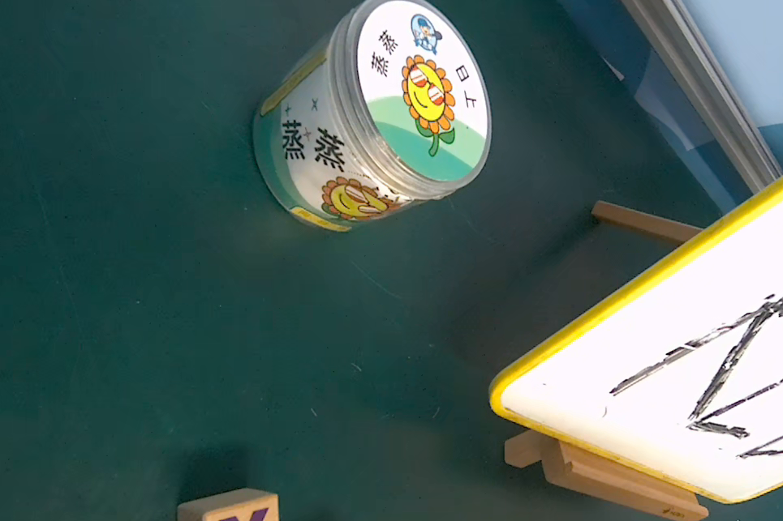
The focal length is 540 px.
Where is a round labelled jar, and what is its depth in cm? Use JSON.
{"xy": [375, 121], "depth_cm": 21.2}
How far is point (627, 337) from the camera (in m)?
0.256
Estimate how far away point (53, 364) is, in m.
0.197
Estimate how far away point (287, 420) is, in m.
0.256
